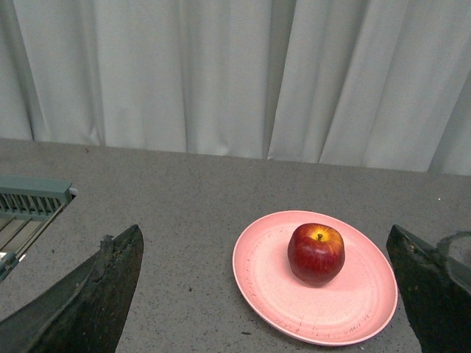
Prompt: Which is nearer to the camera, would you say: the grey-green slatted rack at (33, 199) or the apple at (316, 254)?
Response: the apple

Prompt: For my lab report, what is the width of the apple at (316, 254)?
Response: around 73 millimeters

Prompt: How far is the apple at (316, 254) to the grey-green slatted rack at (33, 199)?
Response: around 566 millimeters

